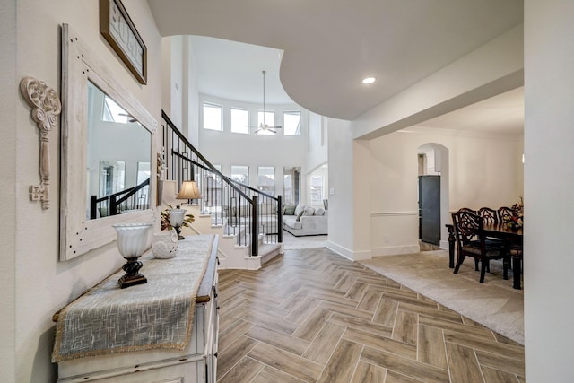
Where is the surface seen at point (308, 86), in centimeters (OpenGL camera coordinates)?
(28, 140, -300)

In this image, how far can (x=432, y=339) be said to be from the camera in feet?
6.44

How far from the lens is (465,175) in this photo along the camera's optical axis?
5.25m

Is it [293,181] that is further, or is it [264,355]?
[293,181]

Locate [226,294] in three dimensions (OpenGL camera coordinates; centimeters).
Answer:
(-76, -130, -283)

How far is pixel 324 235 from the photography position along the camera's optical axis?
272 inches

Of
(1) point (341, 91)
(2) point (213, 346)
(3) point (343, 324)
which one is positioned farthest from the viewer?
(1) point (341, 91)

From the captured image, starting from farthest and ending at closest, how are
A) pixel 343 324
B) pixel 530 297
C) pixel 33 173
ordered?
pixel 343 324 → pixel 530 297 → pixel 33 173

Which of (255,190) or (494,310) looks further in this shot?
(255,190)

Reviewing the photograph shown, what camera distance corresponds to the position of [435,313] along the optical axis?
2.39 meters

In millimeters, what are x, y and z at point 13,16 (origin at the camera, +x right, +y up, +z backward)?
(-806, 515, -662)

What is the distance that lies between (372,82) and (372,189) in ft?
7.38

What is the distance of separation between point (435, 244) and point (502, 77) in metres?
4.63

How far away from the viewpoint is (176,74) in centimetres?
450

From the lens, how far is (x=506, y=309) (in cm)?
244

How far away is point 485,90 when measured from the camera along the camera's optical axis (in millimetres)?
2197

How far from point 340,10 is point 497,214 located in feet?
16.4

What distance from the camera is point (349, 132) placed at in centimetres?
442

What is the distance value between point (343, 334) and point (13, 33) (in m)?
2.59

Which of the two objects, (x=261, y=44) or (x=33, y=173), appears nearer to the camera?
(x=33, y=173)

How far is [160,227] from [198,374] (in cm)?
146

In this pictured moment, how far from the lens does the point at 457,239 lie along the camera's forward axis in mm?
3516

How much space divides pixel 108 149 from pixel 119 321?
817mm
